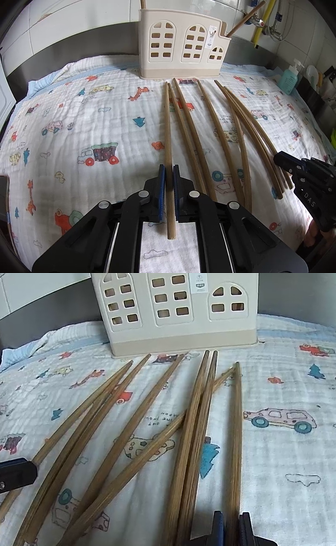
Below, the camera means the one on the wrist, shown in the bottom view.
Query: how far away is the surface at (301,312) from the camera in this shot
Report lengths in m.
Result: about 0.339 m
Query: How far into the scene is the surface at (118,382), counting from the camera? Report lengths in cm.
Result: about 26.9 cm
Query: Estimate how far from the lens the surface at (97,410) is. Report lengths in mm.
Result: about 233 mm
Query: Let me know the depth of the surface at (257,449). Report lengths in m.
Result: about 0.155 m
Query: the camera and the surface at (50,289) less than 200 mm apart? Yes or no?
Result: no
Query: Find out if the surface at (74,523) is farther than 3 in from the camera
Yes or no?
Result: yes
